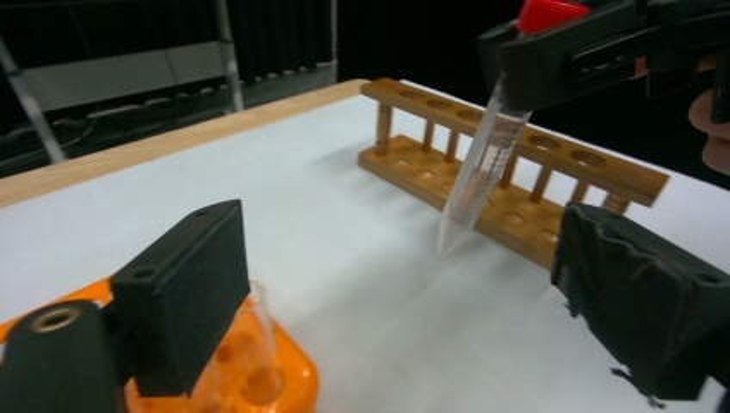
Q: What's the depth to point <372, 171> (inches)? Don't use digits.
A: fifteen inches
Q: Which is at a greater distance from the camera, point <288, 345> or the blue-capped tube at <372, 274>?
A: not in view
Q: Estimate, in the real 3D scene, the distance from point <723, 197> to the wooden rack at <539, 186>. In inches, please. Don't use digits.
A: nine inches
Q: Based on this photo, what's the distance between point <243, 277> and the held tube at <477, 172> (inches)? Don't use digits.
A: four inches
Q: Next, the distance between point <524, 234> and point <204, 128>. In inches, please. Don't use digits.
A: sixteen inches
